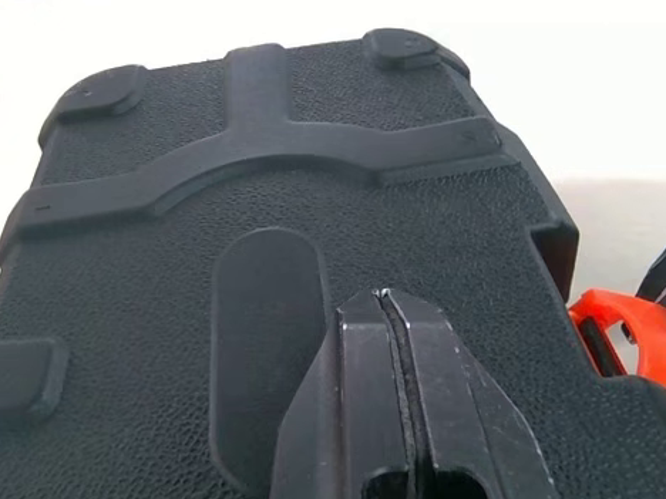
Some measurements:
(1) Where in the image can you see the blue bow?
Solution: I'd need a view that shows the blue bow, and this one doesn't.
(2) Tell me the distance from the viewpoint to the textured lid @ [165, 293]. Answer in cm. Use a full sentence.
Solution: The textured lid @ [165, 293] sits 12.1 centimeters from the camera.
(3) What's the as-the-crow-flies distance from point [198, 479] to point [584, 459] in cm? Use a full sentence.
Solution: Point [198, 479] and point [584, 459] are 6.4 centimeters apart.
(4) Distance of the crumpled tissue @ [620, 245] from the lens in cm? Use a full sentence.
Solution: I can't answer that: there isn't a crumpled tissue in the photo.
